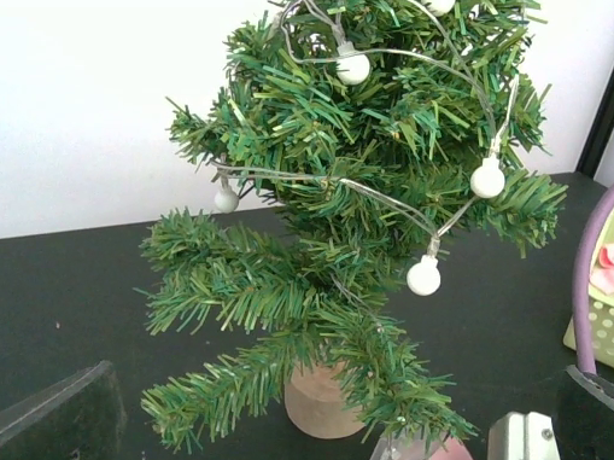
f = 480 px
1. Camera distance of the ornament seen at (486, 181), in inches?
Approx. 8.6 in.
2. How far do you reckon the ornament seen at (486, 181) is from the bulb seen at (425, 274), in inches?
Approx. 2.0 in.
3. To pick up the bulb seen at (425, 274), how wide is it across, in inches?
Approx. 0.6 in.
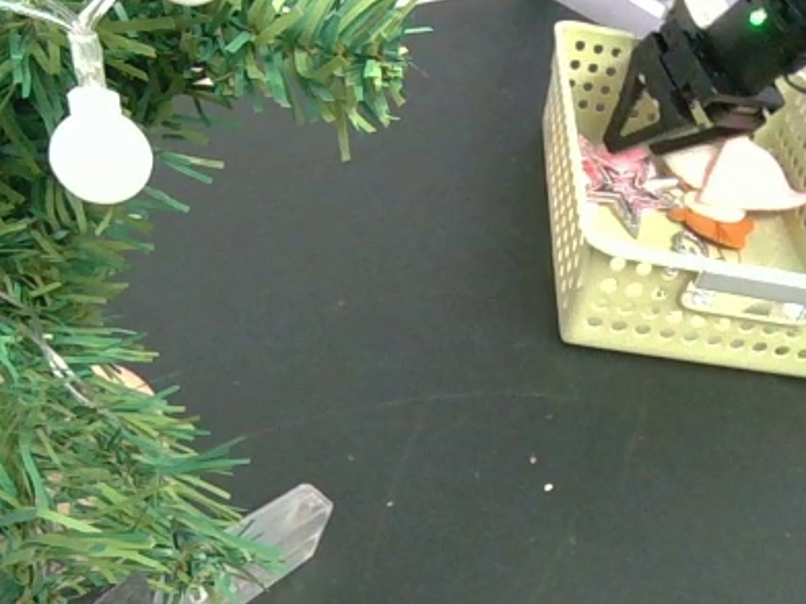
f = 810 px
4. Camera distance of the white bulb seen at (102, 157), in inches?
Approx. 5.2 in.
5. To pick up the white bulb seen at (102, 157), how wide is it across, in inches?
Approx. 0.6 in.
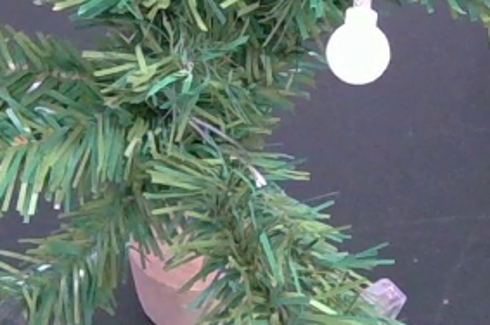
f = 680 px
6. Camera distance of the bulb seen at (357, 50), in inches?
Approx. 6.6 in.
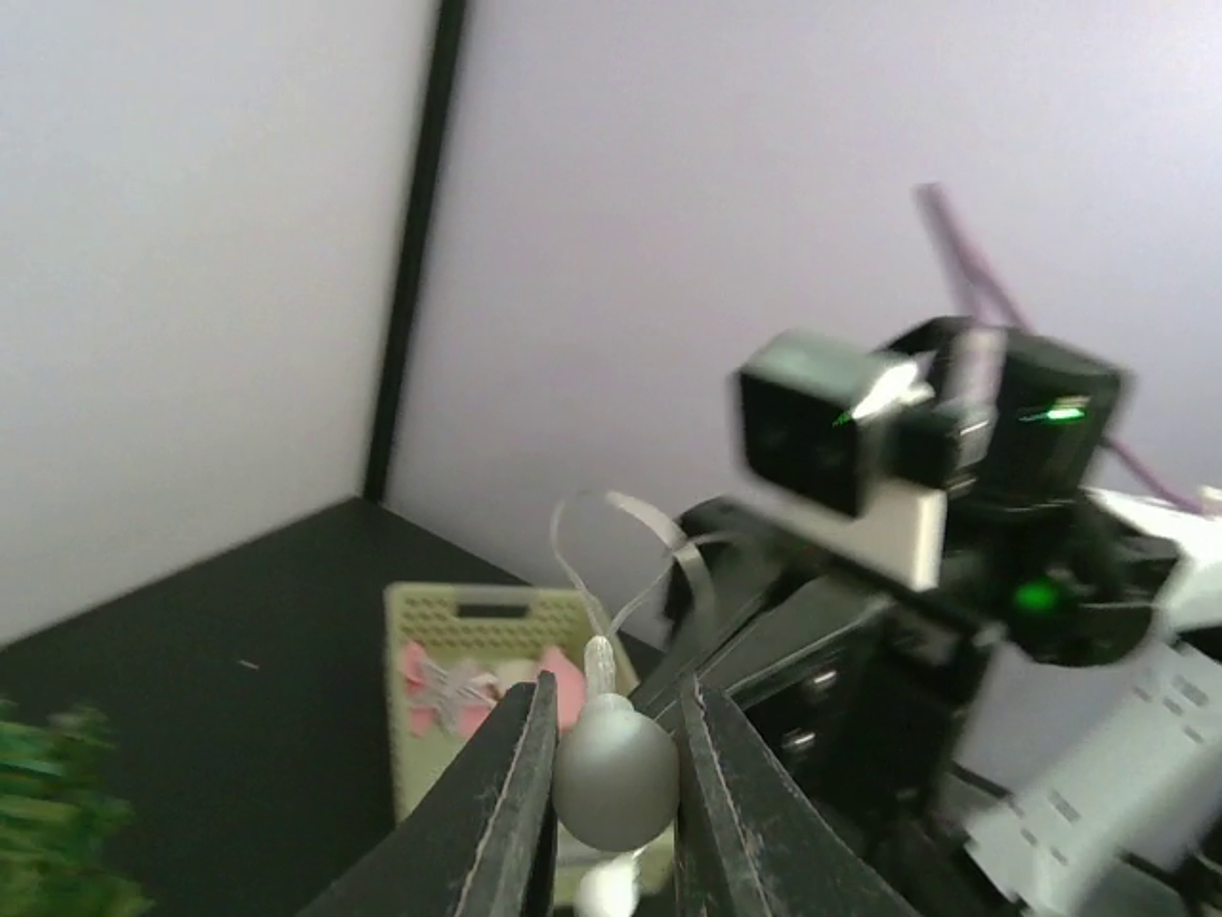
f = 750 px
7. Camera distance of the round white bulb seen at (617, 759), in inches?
Approx. 3.2 in.
